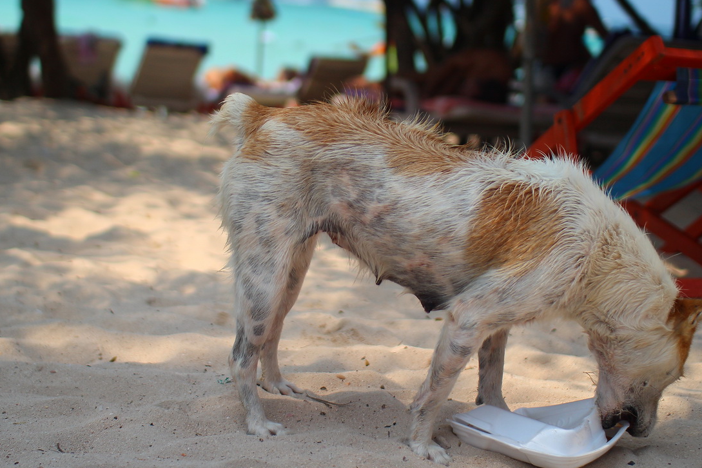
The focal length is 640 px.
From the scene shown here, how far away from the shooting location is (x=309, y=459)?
8.07 ft

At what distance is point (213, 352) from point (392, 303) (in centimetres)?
136

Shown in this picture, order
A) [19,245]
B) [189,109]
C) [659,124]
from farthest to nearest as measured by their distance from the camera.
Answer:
[189,109] > [19,245] > [659,124]

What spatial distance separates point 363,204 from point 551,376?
1.48 meters

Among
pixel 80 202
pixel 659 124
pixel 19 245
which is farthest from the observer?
pixel 80 202

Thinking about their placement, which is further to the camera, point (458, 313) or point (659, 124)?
point (659, 124)

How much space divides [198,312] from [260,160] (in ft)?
4.89

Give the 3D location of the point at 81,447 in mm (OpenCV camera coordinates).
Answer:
(-1047, 831, 2490)

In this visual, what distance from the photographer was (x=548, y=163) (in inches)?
109

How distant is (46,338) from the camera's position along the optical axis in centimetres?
342

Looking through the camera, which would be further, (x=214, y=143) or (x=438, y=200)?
(x=214, y=143)

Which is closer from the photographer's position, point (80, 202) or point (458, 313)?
point (458, 313)

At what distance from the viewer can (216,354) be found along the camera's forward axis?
3.47 meters

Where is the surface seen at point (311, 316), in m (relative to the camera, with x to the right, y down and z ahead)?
(-0.25, 0.52, 4.00)

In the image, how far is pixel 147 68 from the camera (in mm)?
12176

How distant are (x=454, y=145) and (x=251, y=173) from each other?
37.4 inches

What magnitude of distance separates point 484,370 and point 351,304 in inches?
56.4

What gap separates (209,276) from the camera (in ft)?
15.0

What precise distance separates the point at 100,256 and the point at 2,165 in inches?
110

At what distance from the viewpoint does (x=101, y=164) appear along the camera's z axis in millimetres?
7273

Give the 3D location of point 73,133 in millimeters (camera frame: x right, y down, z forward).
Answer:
(-3581, -1300, 8272)

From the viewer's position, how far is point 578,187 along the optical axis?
2627 mm

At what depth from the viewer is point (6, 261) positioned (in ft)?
14.4
